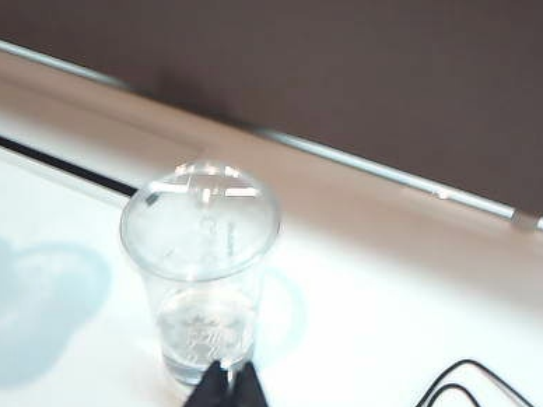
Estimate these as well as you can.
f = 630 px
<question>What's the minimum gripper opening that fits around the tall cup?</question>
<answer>3.1 in</answer>
